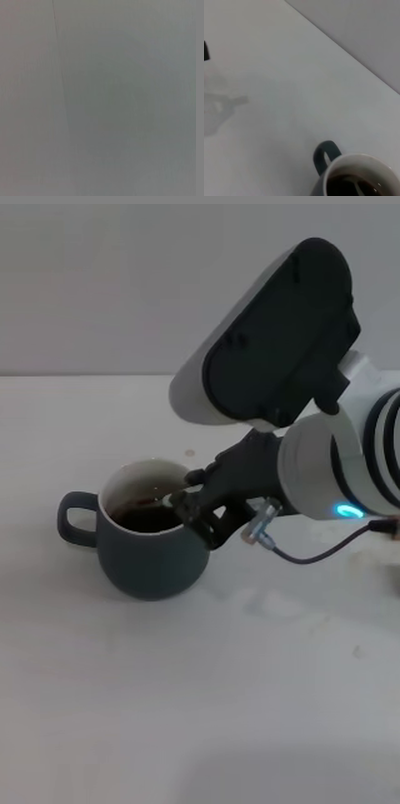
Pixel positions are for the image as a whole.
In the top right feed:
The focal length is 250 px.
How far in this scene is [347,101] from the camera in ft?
1.36

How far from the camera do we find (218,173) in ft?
1.00

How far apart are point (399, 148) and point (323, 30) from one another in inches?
12.36

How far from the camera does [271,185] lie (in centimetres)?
30.1

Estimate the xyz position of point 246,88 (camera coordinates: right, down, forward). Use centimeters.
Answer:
(-8.9, -1.6, 40.8)

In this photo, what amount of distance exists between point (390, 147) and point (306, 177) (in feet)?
0.45

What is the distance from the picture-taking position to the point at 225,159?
318 mm

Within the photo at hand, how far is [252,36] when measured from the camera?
51.2 cm

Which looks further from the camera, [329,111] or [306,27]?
[306,27]

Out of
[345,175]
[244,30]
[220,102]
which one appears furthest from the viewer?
[244,30]

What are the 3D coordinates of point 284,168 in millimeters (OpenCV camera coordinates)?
(-21, 89, 318)

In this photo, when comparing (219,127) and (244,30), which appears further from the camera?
(244,30)

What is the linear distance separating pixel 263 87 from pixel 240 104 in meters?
0.05

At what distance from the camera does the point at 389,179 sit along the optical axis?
0.789ft

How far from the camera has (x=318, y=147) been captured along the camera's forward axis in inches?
11.02

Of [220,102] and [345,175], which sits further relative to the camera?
[220,102]

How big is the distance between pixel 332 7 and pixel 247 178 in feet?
1.20

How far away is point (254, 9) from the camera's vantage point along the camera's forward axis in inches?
23.19

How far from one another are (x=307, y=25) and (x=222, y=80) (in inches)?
9.87

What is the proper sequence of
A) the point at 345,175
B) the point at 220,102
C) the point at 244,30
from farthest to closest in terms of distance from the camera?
1. the point at 244,30
2. the point at 220,102
3. the point at 345,175

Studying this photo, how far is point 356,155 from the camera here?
9.71 inches

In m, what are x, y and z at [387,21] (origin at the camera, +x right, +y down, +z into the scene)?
(0.141, -0.125, 0.400)

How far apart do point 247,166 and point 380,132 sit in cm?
20.3
